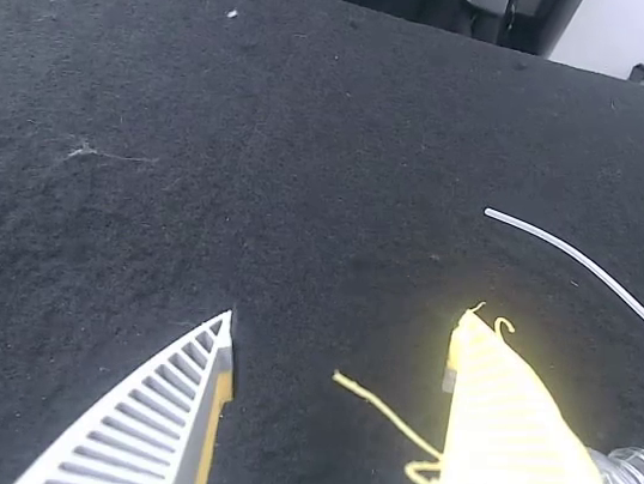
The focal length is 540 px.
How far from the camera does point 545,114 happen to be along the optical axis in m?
0.348

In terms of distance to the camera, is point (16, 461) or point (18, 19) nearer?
point (16, 461)

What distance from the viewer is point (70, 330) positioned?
0.663ft

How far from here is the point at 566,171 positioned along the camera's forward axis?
1.020 feet

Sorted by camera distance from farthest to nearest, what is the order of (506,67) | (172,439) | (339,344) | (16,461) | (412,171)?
(506,67) → (412,171) → (339,344) → (16,461) → (172,439)

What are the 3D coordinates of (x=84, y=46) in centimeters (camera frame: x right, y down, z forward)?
(-14.4, -11.9, 32.8)

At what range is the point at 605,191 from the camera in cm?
30.4

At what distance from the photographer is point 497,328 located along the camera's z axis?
0.757 feet

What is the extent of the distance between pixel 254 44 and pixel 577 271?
237mm

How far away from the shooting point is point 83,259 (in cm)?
22.4

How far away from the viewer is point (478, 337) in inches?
5.00

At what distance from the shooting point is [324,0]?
0.412 m

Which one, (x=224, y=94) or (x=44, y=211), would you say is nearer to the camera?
(x=44, y=211)

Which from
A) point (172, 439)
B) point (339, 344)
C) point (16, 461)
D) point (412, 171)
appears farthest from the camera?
point (412, 171)

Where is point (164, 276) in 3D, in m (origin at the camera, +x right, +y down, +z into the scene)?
(-0.066, 0.014, 0.225)

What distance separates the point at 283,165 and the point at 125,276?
0.330 feet

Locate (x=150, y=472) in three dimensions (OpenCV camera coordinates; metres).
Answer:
(-0.027, 0.036, 0.083)

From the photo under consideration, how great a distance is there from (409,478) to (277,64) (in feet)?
0.840

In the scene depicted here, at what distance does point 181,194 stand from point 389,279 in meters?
0.106

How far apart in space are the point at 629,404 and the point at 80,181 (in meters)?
0.254

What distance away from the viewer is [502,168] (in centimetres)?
30.4

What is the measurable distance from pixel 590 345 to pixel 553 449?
164 mm

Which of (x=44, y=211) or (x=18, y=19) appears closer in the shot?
(x=44, y=211)
